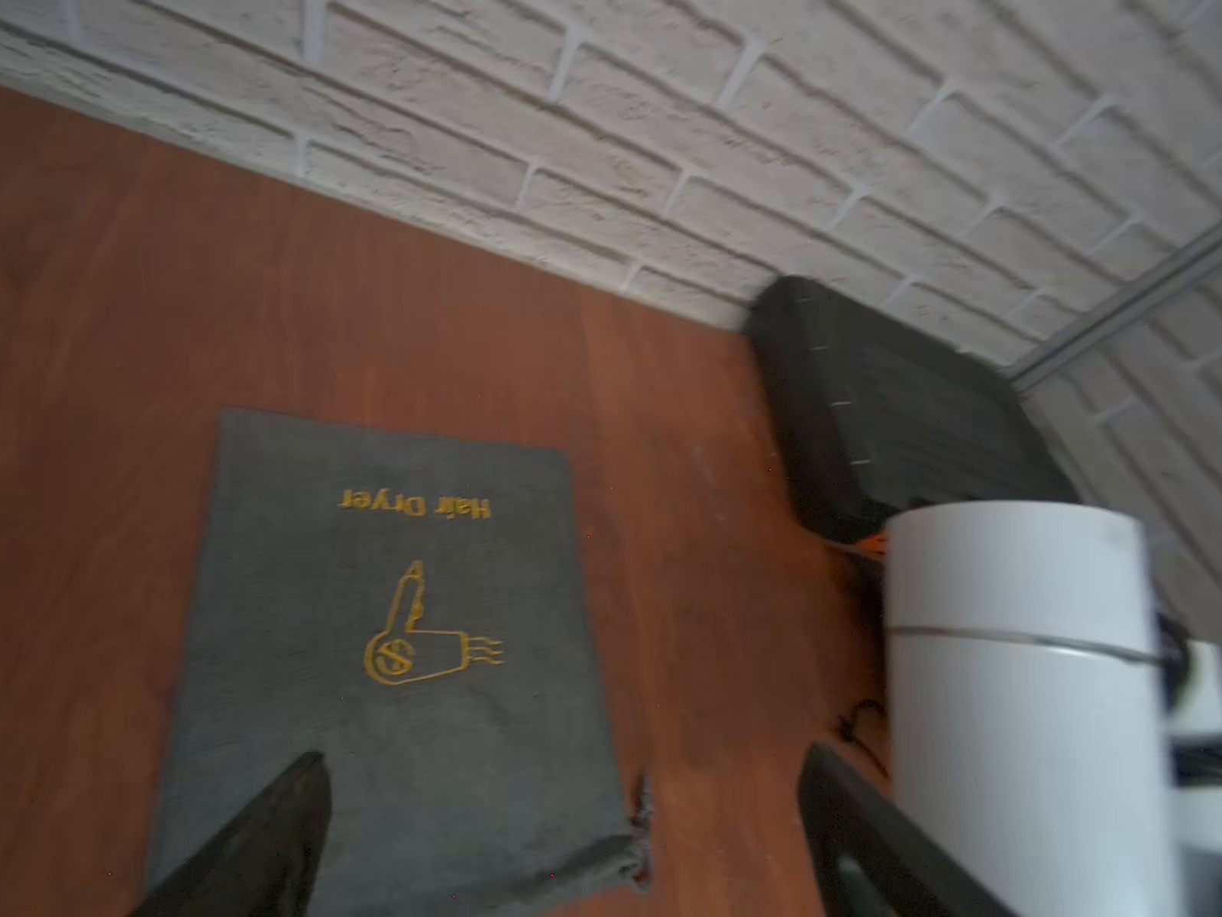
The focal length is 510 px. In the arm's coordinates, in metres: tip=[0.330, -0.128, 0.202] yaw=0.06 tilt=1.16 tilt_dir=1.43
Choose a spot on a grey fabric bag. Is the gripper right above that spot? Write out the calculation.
Grey fabric bag: at (390, 635)
Spot straight below the gripper: (400, 837)
Error right in the picture ≈ -0.021 m
Error up in the picture ≈ 0.083 m
Picture right, in the arm's axes = (cos(yaw), sin(yaw)) = (cos(0.06), sin(0.06)) = (0.998, 0.060)
Picture up, in the arm's axes = (-sin(yaw), cos(yaw)) = (-0.060, 0.998)
Move = error right × picture right + error up × picture up = -0.021 × (0.998, 0.060) + 0.083 × (-0.060, 0.998) = (-0.026, 0.082) m
Goal = tip + move = (0.330, -0.128) + (-0.026, 0.082) = (0.304, -0.046) m
Distance to move = √((-0.026)² + 0.082²) = 0.086 m
Lined up (within 0.02 m)? 0.086 ≥ 0.02, so no
